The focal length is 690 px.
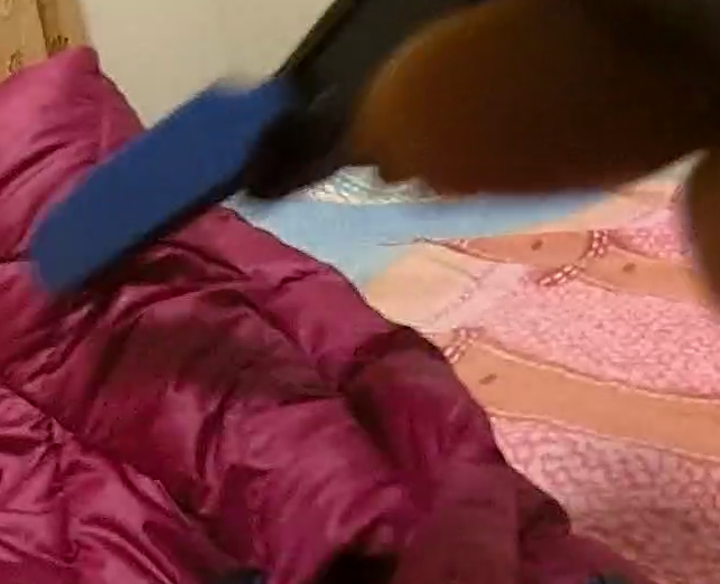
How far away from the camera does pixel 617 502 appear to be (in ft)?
0.760

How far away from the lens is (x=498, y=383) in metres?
0.319

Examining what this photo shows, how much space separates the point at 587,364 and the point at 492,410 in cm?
5.9

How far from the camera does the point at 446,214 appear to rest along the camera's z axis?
1.831 ft

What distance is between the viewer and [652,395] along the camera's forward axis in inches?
11.38

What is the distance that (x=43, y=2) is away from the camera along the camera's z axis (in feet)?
5.331

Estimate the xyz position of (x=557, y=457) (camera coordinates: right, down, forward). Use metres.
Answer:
(0.080, 0.066, 0.262)

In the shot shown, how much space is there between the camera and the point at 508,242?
450 mm

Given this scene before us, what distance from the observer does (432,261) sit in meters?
0.436

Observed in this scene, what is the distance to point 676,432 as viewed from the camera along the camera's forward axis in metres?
0.262

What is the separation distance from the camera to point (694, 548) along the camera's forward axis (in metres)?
0.204

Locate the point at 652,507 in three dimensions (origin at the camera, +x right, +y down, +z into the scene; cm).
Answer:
(10.8, 7.7, 22.6)

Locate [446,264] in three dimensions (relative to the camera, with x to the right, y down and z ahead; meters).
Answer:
(0.054, -0.018, 0.430)
